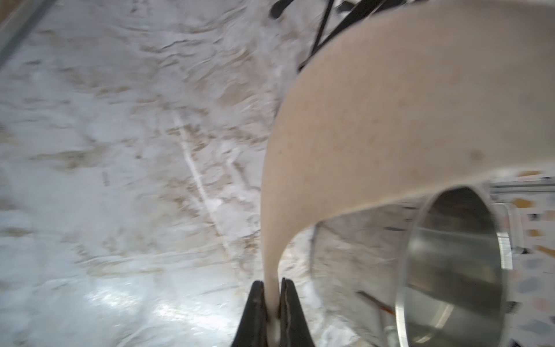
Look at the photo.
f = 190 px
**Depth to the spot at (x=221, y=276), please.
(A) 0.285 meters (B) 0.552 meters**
A

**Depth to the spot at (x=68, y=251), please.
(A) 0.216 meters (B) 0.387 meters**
A

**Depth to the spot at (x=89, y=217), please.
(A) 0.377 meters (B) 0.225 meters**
B

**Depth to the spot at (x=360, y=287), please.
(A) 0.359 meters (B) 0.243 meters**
B

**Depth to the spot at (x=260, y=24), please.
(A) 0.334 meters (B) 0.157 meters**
A

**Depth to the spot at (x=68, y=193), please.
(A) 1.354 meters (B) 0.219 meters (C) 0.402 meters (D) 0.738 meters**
B

